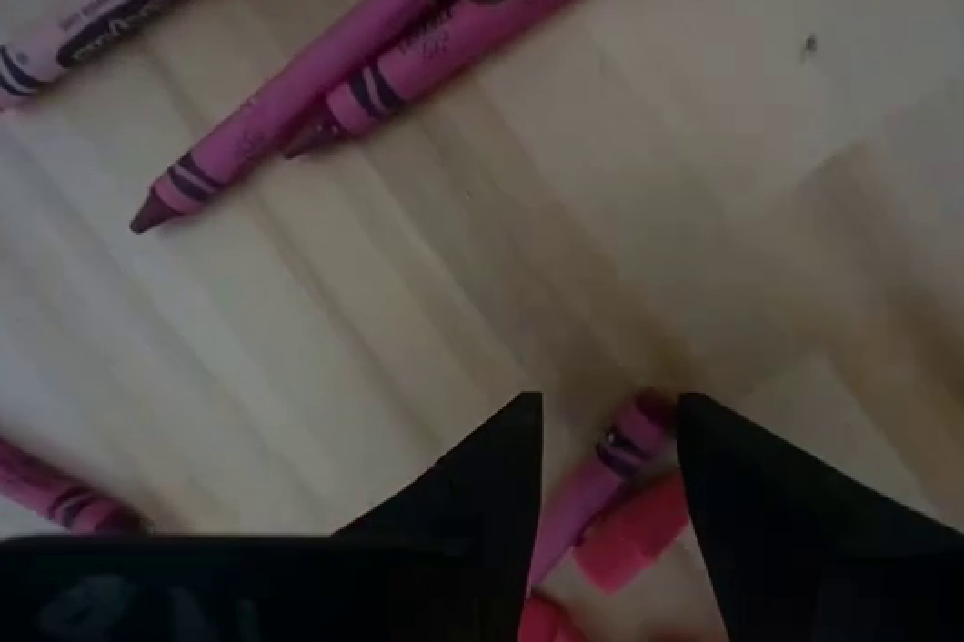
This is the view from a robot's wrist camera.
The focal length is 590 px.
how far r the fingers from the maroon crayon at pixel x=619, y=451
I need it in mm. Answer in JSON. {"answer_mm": 7}
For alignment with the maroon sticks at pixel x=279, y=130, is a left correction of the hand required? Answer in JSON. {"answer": true}
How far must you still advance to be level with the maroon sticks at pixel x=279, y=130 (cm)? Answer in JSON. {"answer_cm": 1.5}
